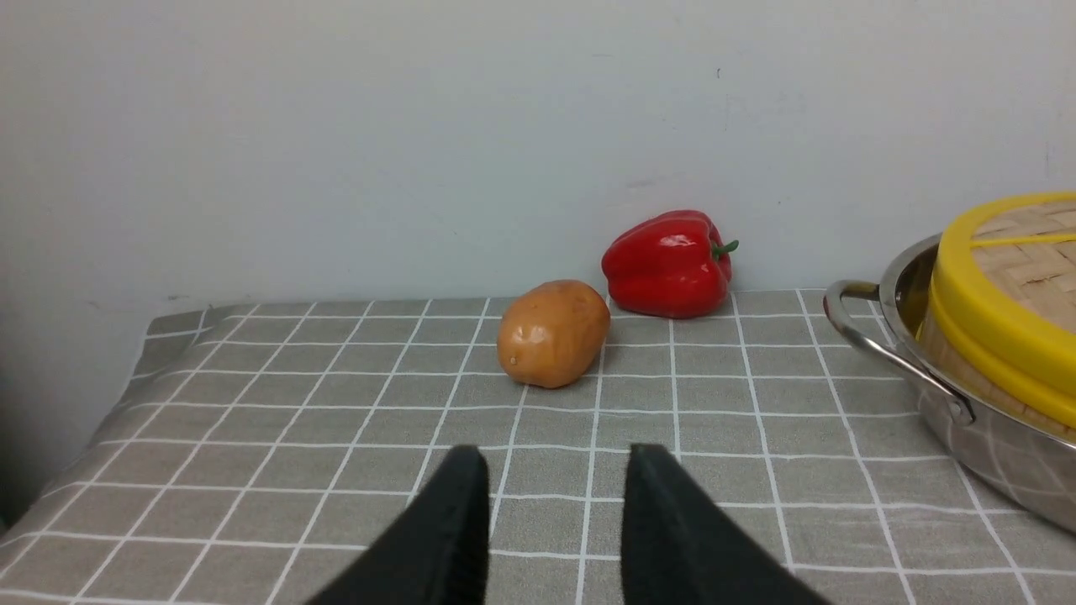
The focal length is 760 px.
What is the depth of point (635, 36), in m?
0.511
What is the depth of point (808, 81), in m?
0.517
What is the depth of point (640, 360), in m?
0.510
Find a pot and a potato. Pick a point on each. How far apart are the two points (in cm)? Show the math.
Pot: pixel (967, 437), depth ~ 37.1 cm
Potato: pixel (552, 334), depth ~ 46.2 cm
Offset in the image plane ~ 20.6 cm
Depth offset = 46.2 - 37.1 = 9.1 cm
Straight-line distance = sqrt(offset in the image plane**2 + depth offset**2) = sqrt(20.6**2 + 9.1**2) = 22.5 cm
